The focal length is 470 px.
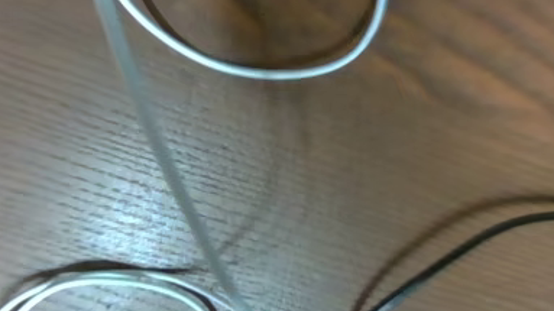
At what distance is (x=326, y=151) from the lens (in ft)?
0.654

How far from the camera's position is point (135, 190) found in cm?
19.6

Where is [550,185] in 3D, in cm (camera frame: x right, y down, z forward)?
(13.0, 1.4, 21.4)

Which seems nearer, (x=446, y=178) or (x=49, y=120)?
(x=49, y=120)

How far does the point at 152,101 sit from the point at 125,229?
5.5 centimetres

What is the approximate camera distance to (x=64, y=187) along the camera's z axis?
193mm

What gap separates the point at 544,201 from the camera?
0.708 feet

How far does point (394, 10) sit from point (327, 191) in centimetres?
7.9

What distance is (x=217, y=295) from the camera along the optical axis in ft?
0.694

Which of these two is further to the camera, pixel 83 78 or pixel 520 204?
pixel 520 204

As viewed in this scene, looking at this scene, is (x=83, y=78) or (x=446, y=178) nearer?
(x=83, y=78)

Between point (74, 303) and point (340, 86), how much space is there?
0.147 m

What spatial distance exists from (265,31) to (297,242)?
0.091 metres

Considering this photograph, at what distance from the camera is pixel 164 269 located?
0.206 meters

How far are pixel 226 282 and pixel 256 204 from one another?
39mm

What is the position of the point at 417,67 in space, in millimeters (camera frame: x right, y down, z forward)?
(58, -37, 194)

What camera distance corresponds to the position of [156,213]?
0.199 metres

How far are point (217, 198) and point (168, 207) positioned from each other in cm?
2.1

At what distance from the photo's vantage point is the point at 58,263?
20.1 centimetres

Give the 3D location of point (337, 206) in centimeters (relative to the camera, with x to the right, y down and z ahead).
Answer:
(2.7, 2.3, 20.6)

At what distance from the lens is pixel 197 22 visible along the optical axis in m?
0.182
